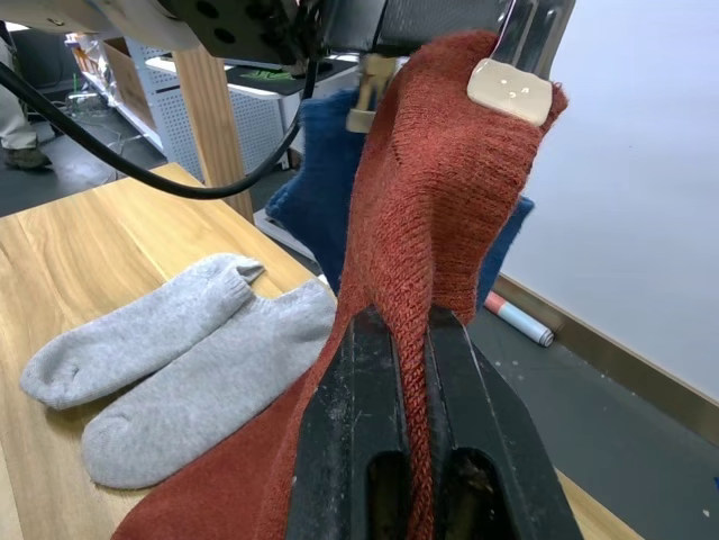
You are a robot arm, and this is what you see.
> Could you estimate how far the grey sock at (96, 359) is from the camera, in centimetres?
31.8 centimetres
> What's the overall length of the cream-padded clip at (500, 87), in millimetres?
20 millimetres
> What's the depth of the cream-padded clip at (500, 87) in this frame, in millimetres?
108 millimetres
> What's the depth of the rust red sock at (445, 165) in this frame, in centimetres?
9.6 centimetres
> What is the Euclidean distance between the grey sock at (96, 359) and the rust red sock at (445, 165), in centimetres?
32.0 centimetres
